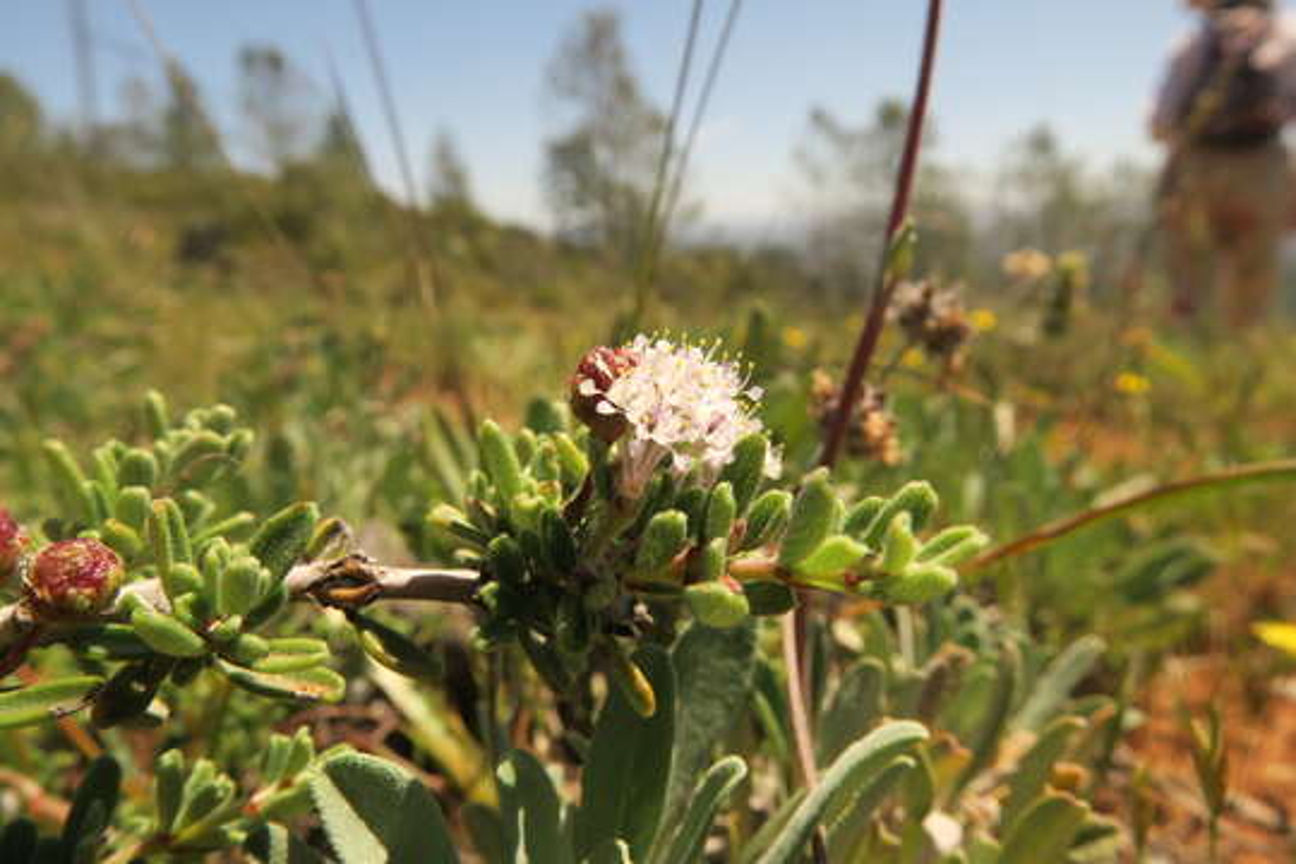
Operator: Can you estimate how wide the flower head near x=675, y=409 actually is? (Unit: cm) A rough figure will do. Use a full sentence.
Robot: The physical width of the flower head near x=675, y=409 comes out to 2 cm.
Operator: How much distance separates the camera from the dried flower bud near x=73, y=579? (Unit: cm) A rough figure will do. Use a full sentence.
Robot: Looking through the camera, the dried flower bud near x=73, y=579 is about 14 cm away.
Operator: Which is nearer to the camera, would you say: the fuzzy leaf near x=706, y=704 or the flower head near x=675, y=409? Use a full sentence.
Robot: Looking at the fuzzy leaf near x=706, y=704 and the flower head near x=675, y=409, the camera sits closer to the flower head.
